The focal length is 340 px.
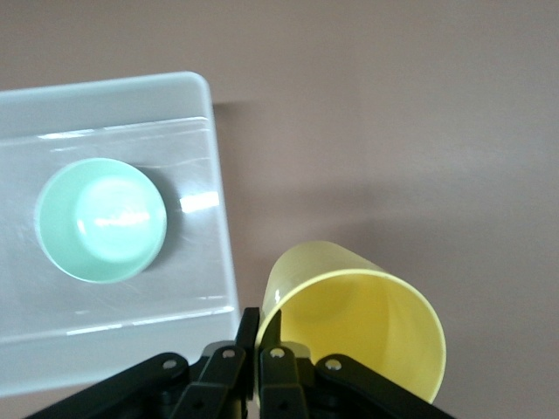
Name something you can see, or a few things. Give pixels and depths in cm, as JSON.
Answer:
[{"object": "cup", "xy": [358, 323], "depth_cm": 19.3}, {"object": "box", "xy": [218, 188], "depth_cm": 29.1}, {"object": "bowl", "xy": [100, 218], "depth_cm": 36.4}]

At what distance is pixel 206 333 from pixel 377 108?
12.01 inches

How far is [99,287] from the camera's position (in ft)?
1.20

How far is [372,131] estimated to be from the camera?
1.252 feet

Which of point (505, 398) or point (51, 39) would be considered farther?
point (505, 398)

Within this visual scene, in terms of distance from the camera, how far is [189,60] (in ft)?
1.20

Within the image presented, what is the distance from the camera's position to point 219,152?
14.58 inches

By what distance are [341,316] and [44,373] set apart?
272 millimetres

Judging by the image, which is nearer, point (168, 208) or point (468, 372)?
point (168, 208)

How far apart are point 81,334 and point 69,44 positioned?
0.31m

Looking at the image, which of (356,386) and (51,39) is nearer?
(356,386)

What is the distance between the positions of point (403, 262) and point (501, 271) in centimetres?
12.1

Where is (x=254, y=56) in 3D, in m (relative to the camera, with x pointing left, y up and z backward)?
(0.030, 0.172, -0.370)

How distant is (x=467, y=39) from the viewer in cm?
38.6

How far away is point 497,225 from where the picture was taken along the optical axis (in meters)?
0.40

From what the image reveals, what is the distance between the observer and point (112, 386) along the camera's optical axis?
3.89 inches

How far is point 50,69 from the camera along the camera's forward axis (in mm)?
356

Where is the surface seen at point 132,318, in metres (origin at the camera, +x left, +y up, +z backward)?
(0.165, -0.116, -0.370)
